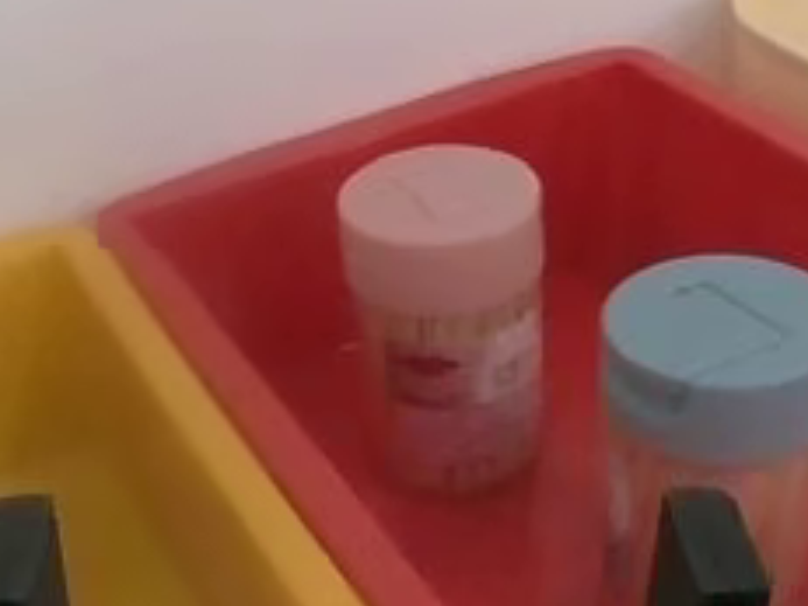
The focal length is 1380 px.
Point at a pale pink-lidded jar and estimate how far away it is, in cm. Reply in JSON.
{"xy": [442, 243], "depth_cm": 32.1}
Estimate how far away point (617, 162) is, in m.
0.431
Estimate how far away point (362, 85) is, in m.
0.406
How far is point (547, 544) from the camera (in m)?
0.357
